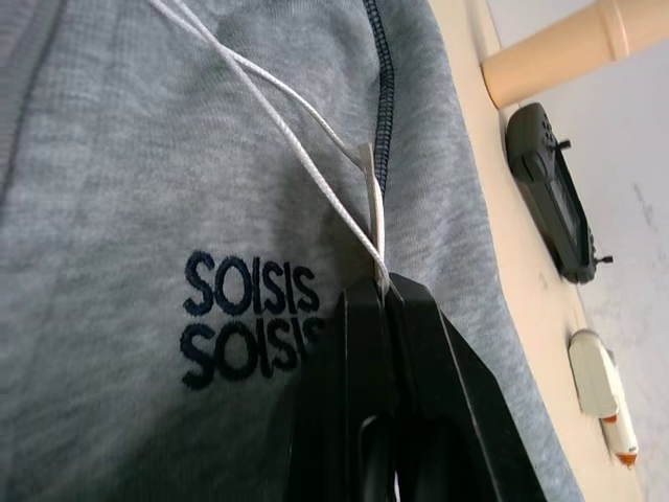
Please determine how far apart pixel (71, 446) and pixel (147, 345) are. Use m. 0.018
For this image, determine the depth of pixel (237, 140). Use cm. 9.7
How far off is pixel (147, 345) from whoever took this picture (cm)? 7.0
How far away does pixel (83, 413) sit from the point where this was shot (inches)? 2.5
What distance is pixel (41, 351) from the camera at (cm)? 6.0
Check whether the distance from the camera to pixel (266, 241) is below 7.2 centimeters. no
